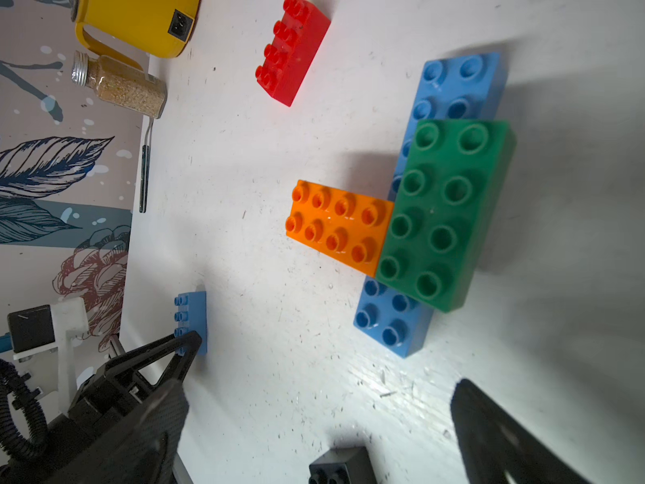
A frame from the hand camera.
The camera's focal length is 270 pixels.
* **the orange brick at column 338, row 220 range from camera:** 5.3 in
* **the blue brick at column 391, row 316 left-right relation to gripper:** right
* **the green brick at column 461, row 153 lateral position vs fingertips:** right 2.0 in
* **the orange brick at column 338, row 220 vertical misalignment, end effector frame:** up 1.4 in
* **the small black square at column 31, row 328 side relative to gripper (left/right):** left
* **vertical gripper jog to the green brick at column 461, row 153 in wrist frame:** up 2.8 in
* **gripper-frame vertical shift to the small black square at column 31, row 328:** down 2.9 in
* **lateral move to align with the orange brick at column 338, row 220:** right 0.3 in
